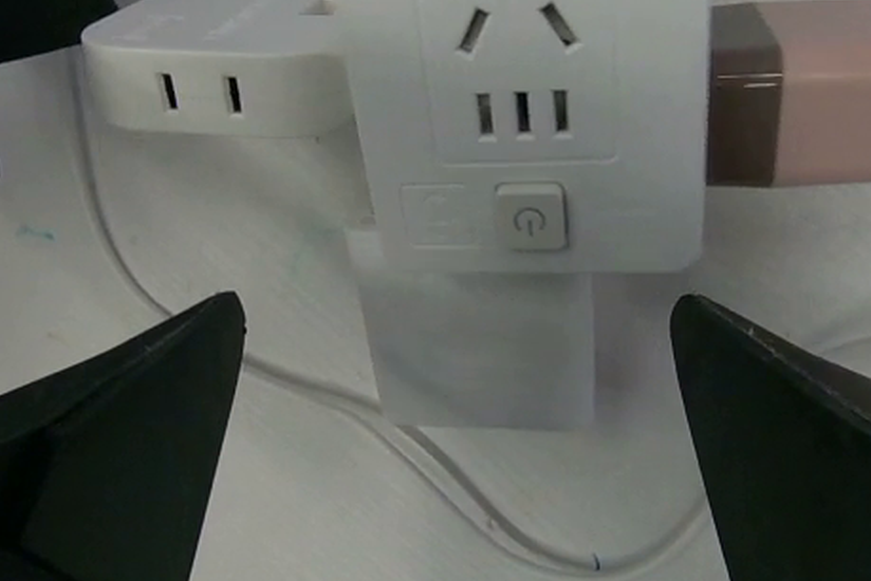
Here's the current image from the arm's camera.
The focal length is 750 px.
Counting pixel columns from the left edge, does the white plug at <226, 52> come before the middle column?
yes
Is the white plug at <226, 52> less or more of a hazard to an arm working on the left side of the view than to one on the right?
more
